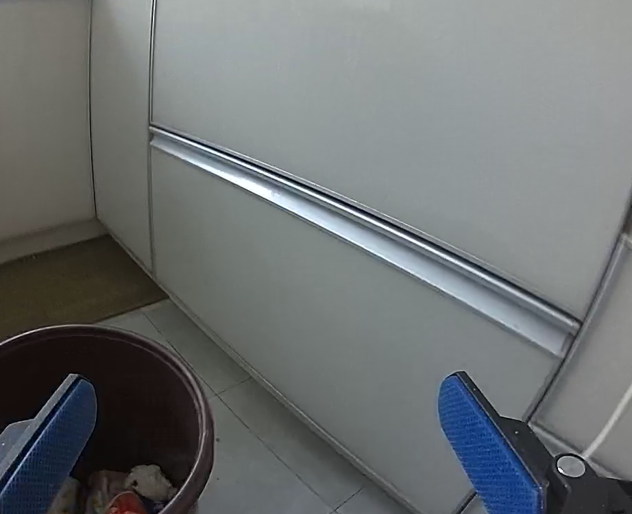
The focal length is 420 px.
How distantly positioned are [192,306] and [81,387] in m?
0.673

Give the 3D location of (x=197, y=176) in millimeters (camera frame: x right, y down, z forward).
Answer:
(-178, -123, 617)

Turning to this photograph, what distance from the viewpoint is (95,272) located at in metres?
0.966

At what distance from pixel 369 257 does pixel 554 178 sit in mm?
200

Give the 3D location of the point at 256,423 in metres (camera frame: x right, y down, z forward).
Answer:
(-0.093, 0.271, 0.647)

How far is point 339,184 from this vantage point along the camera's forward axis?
0.426m

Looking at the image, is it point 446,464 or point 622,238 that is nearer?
point 622,238

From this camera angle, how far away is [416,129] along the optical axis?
13.70 inches

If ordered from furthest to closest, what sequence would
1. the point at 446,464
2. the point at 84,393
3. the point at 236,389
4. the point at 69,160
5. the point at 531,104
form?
the point at 69,160
the point at 236,389
the point at 446,464
the point at 531,104
the point at 84,393

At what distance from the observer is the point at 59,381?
376mm

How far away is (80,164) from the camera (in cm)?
97.1

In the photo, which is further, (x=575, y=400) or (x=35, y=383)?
(x=35, y=383)

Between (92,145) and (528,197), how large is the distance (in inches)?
40.53

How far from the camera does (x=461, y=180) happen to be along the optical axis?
33.0 centimetres

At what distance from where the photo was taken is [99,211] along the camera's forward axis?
1.038 m

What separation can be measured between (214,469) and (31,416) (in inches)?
11.42

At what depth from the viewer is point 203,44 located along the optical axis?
1.740 ft

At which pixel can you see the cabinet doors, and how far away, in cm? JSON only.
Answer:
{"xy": [399, 87], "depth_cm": 34.8}
